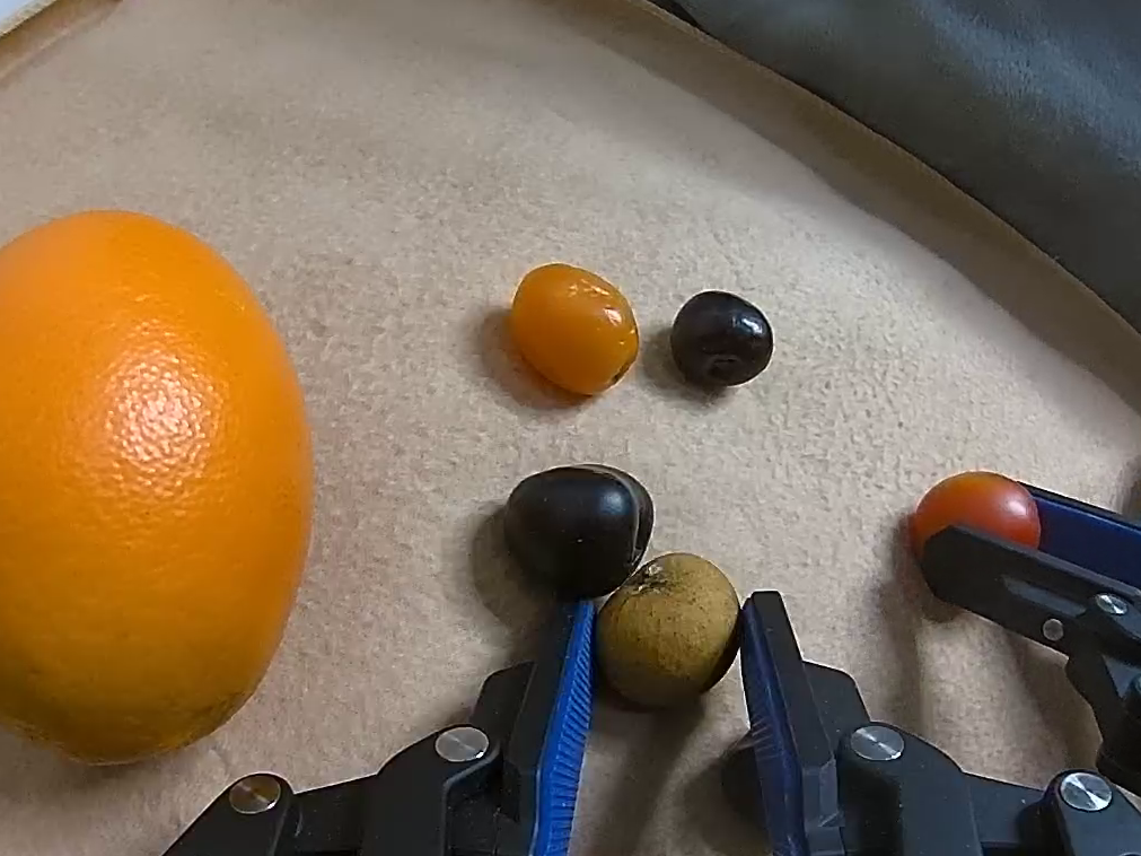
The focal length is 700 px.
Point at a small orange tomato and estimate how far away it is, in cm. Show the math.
Position in the image: (572, 329)
Edges: (514, 299), (633, 359)
Apparent size = sqrt((633 - 514)^2 + (359 - 299)^2) = 133 px
Actual size: about 2.7 cm
Distance from the camera = focal length * actual size / apparent size = 700 * 2.7 / 133 = 14.2 cm
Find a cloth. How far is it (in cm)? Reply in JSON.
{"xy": [366, 88], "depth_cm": 16.0}
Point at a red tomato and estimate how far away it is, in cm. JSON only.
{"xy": [986, 501], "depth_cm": 15.6}
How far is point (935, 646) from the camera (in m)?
0.155
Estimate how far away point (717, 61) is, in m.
0.226
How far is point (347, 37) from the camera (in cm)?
16.6
